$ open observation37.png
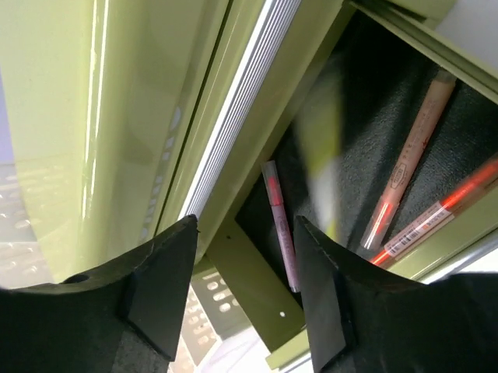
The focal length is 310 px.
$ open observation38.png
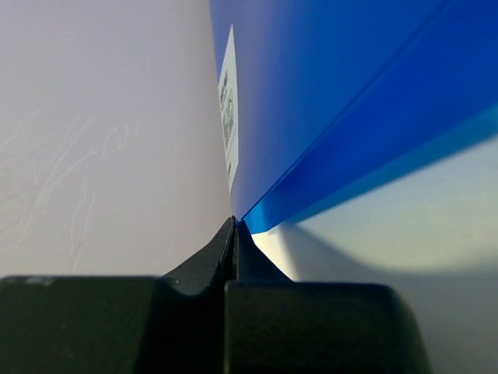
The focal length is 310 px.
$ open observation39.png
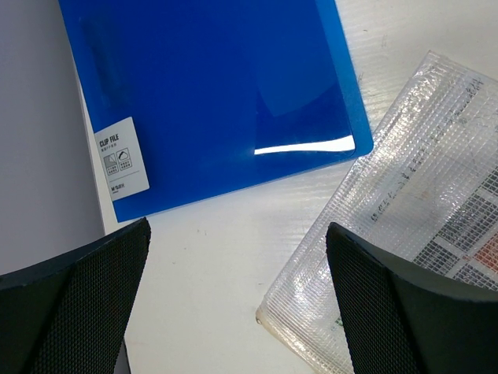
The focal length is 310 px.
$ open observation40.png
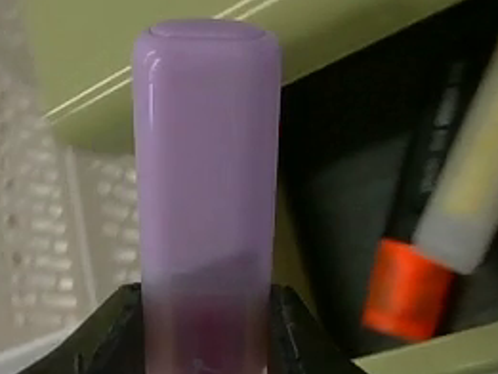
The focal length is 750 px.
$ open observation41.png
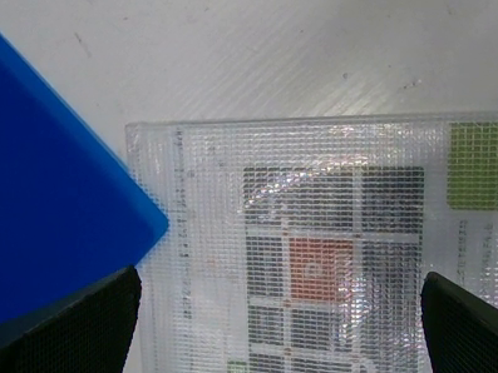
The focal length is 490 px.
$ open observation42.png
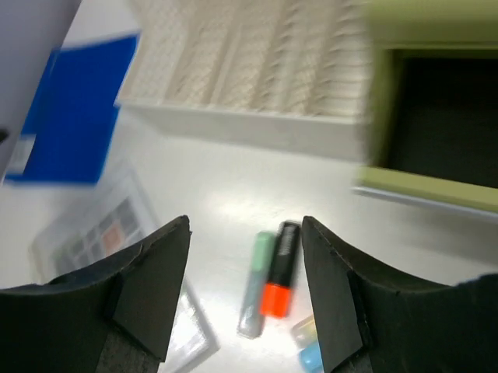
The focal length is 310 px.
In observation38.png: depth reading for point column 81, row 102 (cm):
24.8
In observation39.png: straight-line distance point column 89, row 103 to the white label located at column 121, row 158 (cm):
7.0
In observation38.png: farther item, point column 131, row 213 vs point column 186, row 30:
point column 186, row 30
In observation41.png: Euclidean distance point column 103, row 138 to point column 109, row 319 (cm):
18.1
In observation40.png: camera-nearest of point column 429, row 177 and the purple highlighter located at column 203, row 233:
purple highlighter located at column 203, row 233
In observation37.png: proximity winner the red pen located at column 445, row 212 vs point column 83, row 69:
point column 83, row 69
